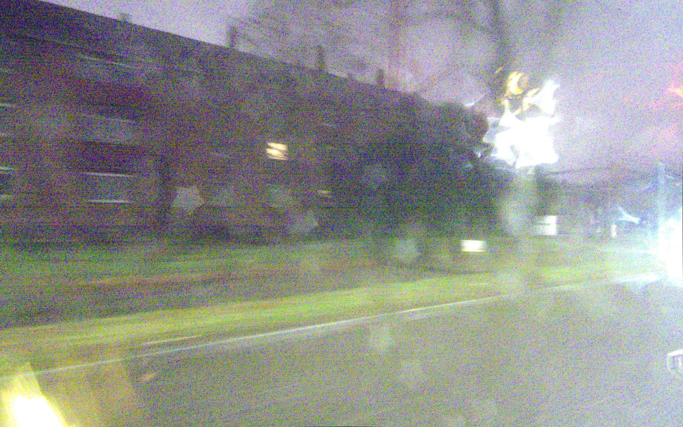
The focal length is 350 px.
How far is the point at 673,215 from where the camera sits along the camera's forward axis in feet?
154

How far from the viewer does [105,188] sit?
17.9 meters

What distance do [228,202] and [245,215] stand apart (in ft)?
4.02

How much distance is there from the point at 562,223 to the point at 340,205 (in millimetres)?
32921

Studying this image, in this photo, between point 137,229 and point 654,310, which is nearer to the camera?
point 654,310

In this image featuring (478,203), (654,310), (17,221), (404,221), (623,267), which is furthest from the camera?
(17,221)

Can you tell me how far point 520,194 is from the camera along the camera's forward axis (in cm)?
805

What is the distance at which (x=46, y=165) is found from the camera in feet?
54.4

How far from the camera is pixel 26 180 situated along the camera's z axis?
16.2 meters

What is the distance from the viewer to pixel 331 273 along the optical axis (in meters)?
8.48

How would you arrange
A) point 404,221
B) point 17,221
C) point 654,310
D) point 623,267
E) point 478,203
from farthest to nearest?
point 17,221 > point 478,203 > point 404,221 > point 623,267 > point 654,310

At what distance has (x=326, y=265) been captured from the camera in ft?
30.8

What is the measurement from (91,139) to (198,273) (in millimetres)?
13228

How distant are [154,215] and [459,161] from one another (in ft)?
51.9

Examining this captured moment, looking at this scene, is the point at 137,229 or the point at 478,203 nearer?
the point at 478,203

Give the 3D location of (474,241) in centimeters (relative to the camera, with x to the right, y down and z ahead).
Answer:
(495, 92, 1330)

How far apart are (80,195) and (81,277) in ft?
43.0

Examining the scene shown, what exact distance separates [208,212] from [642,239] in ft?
105

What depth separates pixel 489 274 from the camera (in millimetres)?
7954

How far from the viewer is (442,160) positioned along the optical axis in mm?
14412

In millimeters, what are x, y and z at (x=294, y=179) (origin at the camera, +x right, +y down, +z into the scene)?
(-2252, -1573, 15773)

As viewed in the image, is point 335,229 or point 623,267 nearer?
point 623,267

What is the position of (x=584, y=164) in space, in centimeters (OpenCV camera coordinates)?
(2437, -507, 3553)
